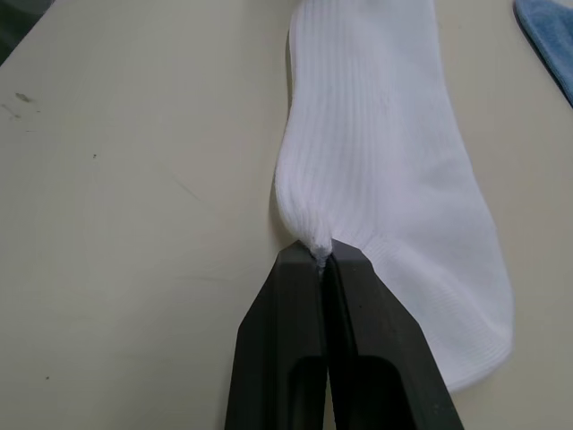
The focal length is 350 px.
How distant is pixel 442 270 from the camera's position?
118mm

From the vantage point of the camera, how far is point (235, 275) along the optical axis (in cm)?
9.5

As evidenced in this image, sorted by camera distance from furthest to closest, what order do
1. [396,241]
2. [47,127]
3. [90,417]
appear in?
[396,241]
[47,127]
[90,417]

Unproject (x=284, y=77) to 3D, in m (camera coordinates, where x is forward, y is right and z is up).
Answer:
(0.131, -0.001, 0.051)

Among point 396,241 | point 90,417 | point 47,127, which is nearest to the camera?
point 90,417

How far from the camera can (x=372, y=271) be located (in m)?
0.076

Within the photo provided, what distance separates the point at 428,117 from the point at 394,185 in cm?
4.8

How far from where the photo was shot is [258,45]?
13.4cm

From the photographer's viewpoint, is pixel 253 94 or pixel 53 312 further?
pixel 253 94

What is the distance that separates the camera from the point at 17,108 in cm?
9.4

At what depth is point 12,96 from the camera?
0.095 m

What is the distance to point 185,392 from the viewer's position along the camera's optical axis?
8.1 cm

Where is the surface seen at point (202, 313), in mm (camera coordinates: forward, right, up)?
(89, -21, -25)

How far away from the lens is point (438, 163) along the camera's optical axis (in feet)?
0.465

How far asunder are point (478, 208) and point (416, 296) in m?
0.053

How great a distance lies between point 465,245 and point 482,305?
21mm

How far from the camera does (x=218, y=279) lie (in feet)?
0.307

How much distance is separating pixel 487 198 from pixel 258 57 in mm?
113

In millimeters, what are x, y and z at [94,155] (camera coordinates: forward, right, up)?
(97, -54, 17)

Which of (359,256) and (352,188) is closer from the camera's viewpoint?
(359,256)

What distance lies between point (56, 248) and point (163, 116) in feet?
0.160

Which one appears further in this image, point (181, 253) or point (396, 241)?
point (396, 241)

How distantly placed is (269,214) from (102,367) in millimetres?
57
